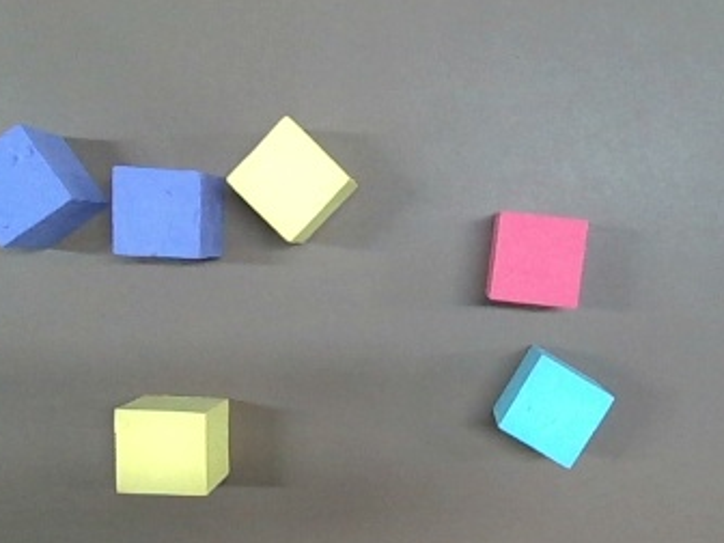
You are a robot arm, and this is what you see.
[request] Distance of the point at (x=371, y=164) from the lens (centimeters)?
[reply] around 62.1 centimeters
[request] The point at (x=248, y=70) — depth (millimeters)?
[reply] around 630 millimeters
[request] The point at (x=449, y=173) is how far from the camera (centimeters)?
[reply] around 61.5 centimeters
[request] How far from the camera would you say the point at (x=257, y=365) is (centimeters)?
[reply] around 63.5 centimeters
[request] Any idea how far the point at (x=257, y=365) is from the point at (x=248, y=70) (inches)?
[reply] around 8.4 inches
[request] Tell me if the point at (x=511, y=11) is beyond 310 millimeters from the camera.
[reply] yes
